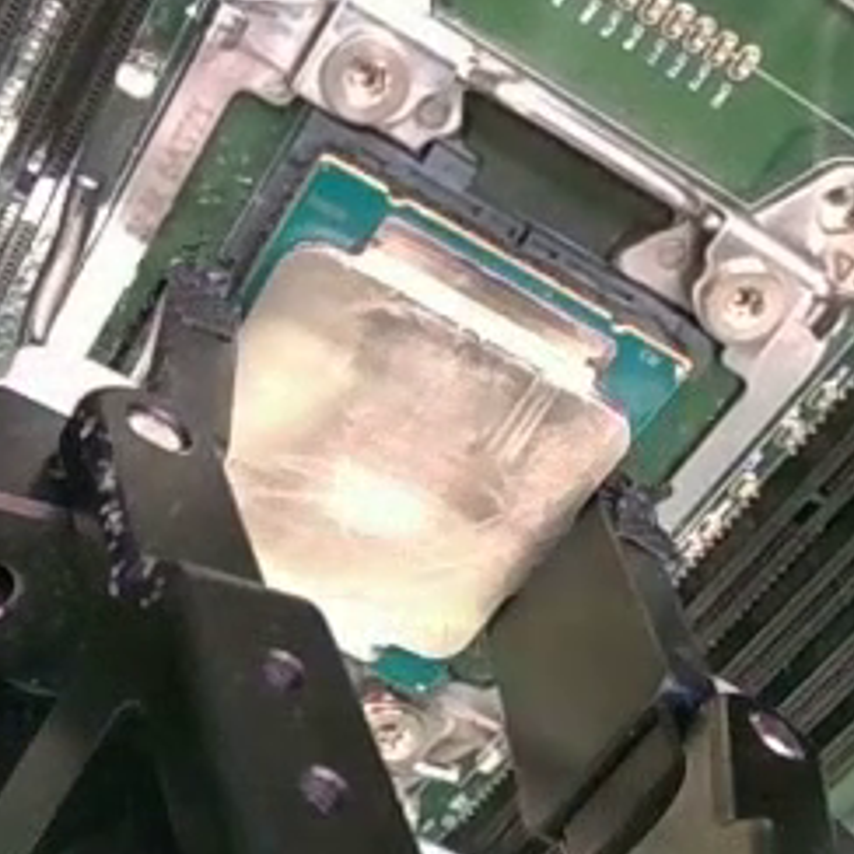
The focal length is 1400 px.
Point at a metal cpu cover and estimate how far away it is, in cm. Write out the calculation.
Location: (421, 435)
Edges: (253, 305), (545, 551)
Apparent size = √((545 - 253)² + (551 - 305)²) = 382 px
Actual size ≈ 4.2 cm
Depth = focal length × actual size / apparent size = 1400 × 4.2 / 382 = 15.4 cm
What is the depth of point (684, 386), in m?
0.15
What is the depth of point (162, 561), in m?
0.10
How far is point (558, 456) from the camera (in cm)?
14.6
